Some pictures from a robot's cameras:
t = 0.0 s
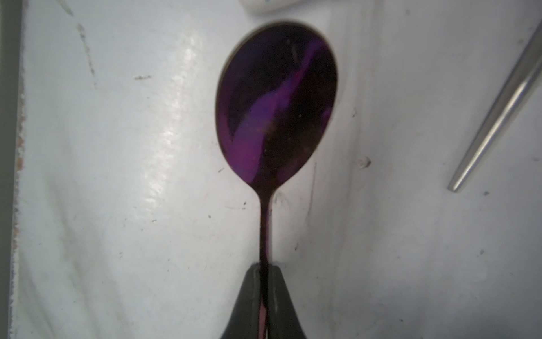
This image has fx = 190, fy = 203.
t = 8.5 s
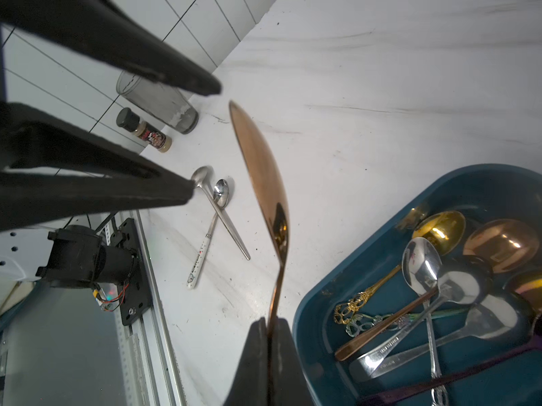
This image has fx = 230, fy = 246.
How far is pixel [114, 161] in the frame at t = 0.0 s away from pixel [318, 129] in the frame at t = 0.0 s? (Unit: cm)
8 centimetres

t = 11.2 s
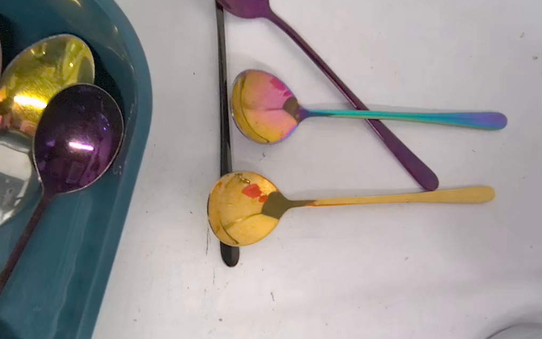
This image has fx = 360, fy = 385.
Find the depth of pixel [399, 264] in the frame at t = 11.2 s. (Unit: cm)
26 centimetres

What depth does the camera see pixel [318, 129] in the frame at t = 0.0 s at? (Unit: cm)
7 centimetres

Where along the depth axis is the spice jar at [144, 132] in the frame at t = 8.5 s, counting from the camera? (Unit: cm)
48 centimetres

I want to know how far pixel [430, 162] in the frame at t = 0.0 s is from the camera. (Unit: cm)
8 centimetres

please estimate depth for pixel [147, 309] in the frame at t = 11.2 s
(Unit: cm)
19 centimetres

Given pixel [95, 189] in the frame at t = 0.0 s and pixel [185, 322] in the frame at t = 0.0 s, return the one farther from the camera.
pixel [185, 322] in the frame at t = 0.0 s

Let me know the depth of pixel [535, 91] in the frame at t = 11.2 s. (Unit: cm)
32 centimetres

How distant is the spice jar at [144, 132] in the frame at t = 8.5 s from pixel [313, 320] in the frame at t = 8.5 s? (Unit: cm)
46 centimetres

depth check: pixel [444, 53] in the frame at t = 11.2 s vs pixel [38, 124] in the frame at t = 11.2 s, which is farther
pixel [444, 53] in the frame at t = 11.2 s

